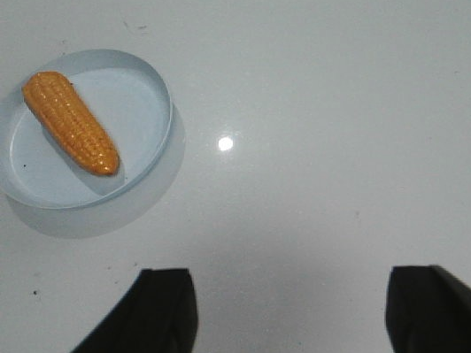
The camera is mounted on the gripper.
Q: Determine whether the corn is narrower than 2.8 centimetres. Yes or no?
A: No
